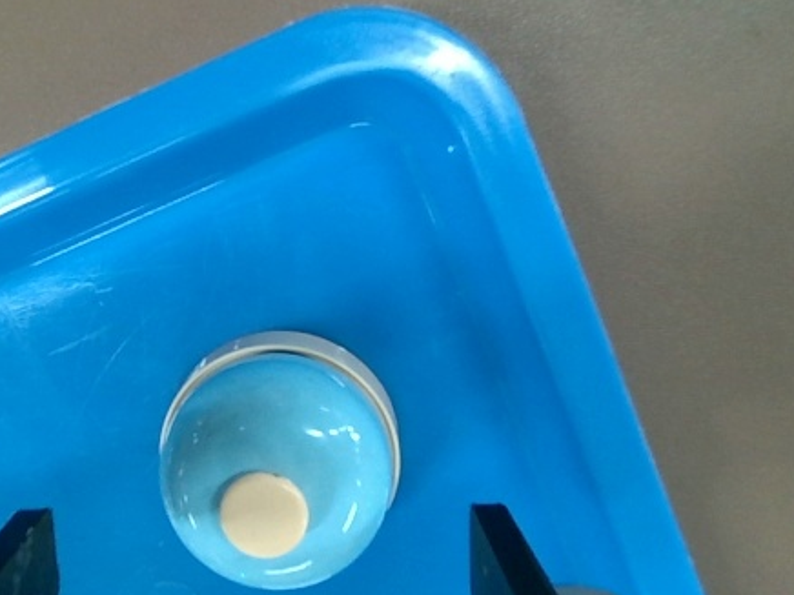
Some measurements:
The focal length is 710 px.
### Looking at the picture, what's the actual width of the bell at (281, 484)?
6.0 cm

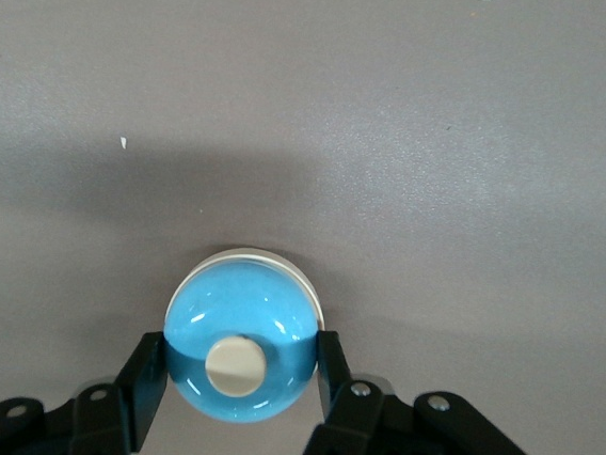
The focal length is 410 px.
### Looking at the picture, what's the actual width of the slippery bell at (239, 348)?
5.3 cm

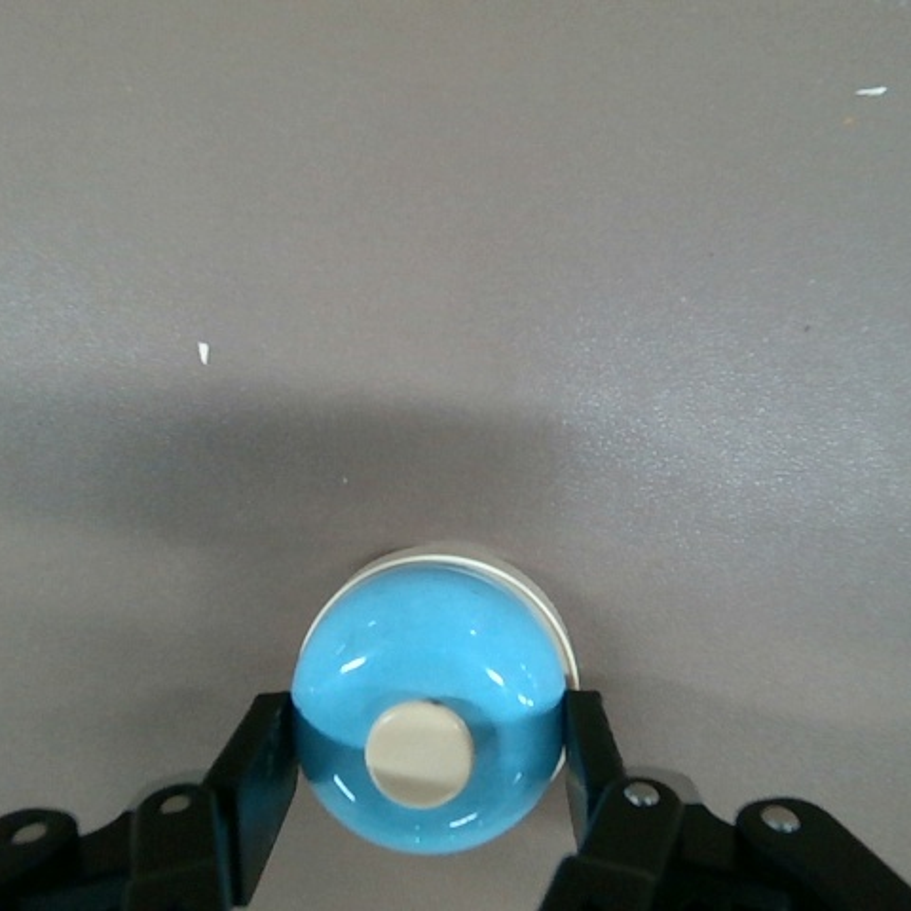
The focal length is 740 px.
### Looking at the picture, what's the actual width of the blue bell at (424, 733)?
5.2 cm

